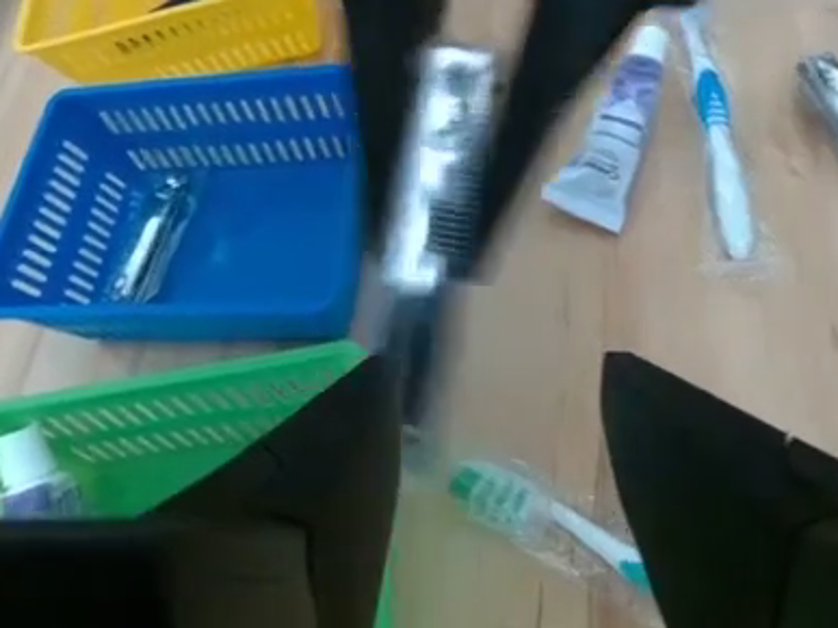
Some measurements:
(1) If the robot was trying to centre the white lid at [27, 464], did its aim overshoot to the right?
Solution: Yes
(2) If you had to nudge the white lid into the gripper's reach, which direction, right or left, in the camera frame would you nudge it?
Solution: Right
